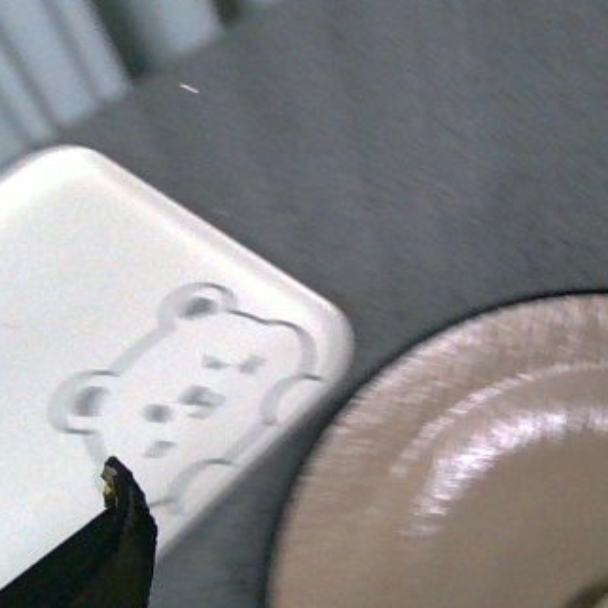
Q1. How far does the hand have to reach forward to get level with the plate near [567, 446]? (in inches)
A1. approximately 5.8 inches

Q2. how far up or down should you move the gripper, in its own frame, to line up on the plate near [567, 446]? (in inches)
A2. 3.8 inches down

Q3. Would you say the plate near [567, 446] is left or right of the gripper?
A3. right

